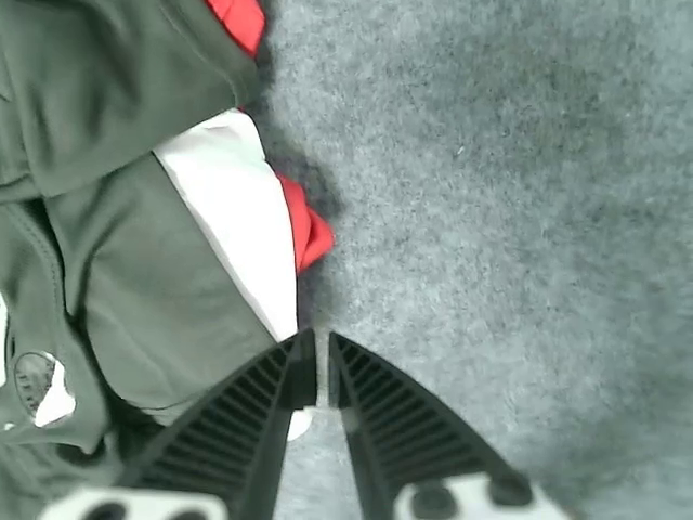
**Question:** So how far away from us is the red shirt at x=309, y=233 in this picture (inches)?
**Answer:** The red shirt at x=309, y=233 sits about 7.2 inches away.

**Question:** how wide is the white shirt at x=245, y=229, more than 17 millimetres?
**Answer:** Yes.

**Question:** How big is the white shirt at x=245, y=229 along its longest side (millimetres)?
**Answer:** My estimate is 67 millimetres.

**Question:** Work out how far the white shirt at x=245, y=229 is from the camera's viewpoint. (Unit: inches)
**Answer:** About 6.8 inches from the camera.

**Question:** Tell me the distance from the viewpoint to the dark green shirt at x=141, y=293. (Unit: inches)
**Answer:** Around 6.8 inches.

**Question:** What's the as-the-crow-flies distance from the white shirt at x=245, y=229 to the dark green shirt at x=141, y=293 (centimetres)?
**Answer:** About 4.3 centimetres apart.

